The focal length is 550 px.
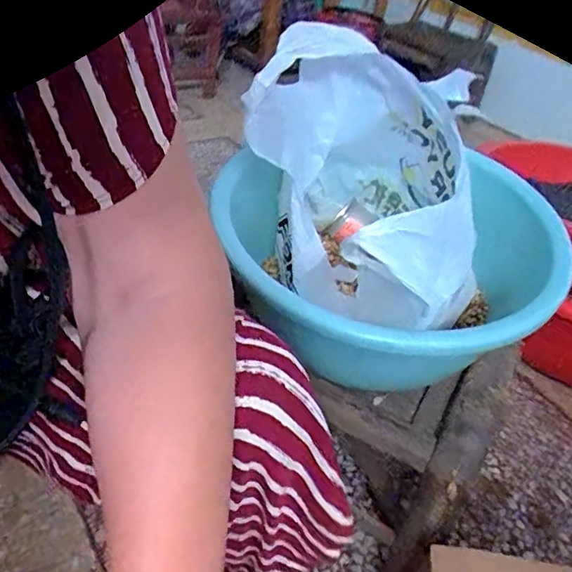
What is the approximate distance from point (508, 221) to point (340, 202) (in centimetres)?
21.2

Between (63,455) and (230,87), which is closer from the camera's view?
(63,455)

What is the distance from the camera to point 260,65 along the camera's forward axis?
1.837 ft

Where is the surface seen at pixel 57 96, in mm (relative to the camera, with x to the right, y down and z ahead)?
(-102, -85, 247)

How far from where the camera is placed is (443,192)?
24.19 inches

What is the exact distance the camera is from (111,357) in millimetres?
306

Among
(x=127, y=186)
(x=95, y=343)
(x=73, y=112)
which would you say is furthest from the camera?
(x=95, y=343)

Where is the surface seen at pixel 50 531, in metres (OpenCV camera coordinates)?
(-0.307, 0.319, 0.719)

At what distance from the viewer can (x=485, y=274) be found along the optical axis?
83.8 centimetres

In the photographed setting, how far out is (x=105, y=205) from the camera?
282mm

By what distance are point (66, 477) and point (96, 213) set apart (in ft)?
0.828

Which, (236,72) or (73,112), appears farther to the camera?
(236,72)

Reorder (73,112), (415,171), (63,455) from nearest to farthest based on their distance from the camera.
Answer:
(73,112) < (63,455) < (415,171)

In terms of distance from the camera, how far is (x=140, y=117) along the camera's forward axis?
0.889 ft

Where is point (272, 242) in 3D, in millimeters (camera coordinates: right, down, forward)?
(-17, -55, 692)

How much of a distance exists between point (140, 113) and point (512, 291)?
2.081 feet

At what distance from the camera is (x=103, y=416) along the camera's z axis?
30.1cm

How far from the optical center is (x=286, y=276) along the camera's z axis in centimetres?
68.0

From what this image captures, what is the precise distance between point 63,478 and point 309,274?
34.2 centimetres

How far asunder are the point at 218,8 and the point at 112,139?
1.226 ft

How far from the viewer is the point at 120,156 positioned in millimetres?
271

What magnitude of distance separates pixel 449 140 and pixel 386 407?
29.6 centimetres

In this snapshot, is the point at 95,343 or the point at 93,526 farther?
the point at 93,526
